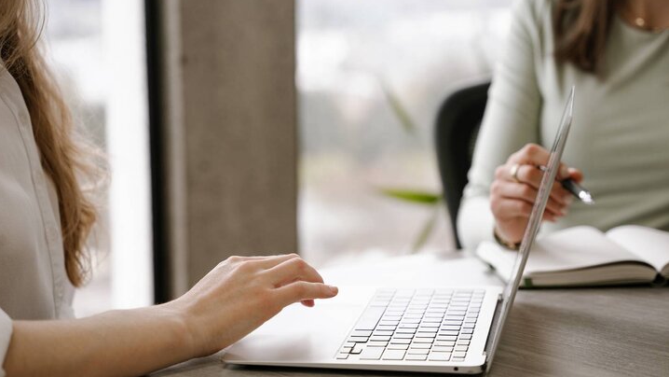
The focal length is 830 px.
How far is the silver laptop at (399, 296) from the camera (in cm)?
86.2
